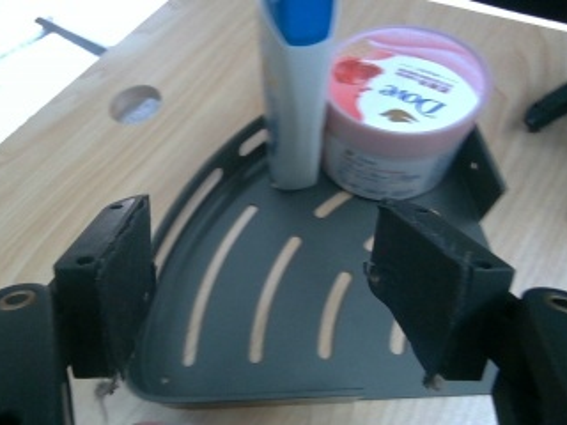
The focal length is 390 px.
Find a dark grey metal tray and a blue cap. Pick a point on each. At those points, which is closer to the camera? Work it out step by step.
Dark grey metal tray: at (263, 247), depth ≈ 26.4 cm
Blue cap: at (302, 16), depth ≈ 15.9 cm
Depths: 15.9 < 26.4
Answer: blue cap
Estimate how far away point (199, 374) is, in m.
0.228
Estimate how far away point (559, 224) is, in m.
0.244
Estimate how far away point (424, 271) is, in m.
0.081
